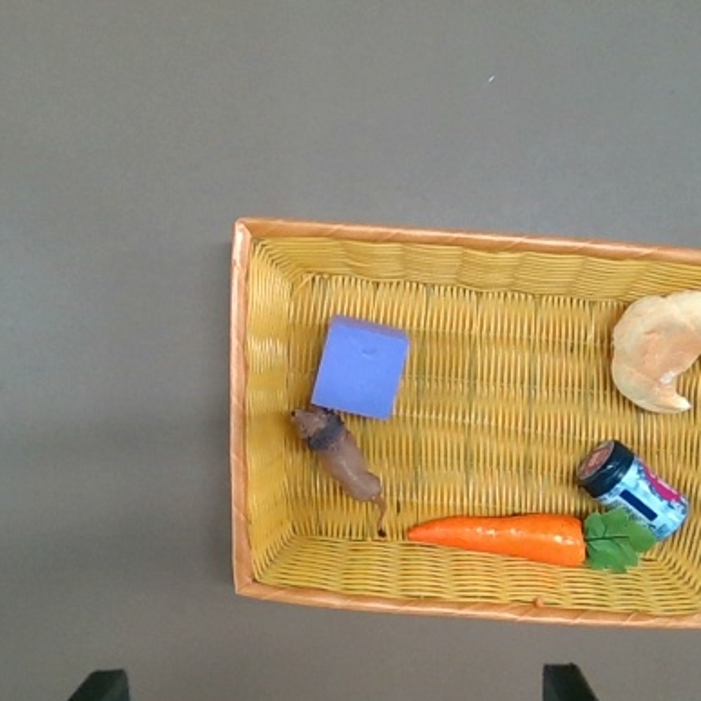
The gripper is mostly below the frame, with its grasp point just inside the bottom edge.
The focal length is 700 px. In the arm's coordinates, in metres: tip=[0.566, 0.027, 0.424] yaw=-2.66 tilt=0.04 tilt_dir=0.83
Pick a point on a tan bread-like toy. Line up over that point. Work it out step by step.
Tan bread-like toy: pixel (662, 336)
Where the gripper would land: (386, 428)
Error right in the picture ≈ 0.205 m
Error up in the picture ≈ 0.073 m
Picture right, in the arm's axes = (cos(yaw), sin(yaw)) = (cos(-2.66), sin(-2.66)) = (-0.886, -0.463)
Picture up, in the arm's axes = (-sin(yaw), cos(yaw)) = (0.463, -0.886)
Move = error right * picture right + error up * picture up = 0.205 * (-0.886, -0.463) + 0.073 * (0.463, -0.886) = (-0.148, -0.160) m
New position = tip + move = (0.566, 0.027) + (-0.148, -0.160) = (0.418, -0.133) m
Length of the move = sqrt((-0.148)^2 + (-0.160)^2) = 0.218 m
Lined up to begin with (within 0.02 m)? 0.218 >= 0.02, so no
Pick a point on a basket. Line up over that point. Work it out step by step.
Basket: pixel (509, 395)
Where the gripper would land: (386, 428)
Error right in the picture ≈ 0.101 m
Error up in the picture ≈ 0.025 m
Picture right, in the arm's axes = (cos(yaw), sin(yaw)) = (cos(-2.66), sin(-2.66)) = (-0.886, -0.463)
Picture up, in the arm's axes = (-sin(yaw), cos(yaw)) = (0.463, -0.886)
Move = error right * picture right + error up * picture up = 0.101 * (-0.886, -0.463) + 0.025 * (0.463, -0.886) = (-0.078, -0.069) m
New position = tip + move = (0.566, 0.027) + (-0.078, -0.069) = (0.488, -0.042) m
Length of the move = sqrt((-0.078)^2 + (-0.069)^2) = 0.104 m
Lined up to begin with (within 0.02 m)? 0.104 >= 0.02, so no
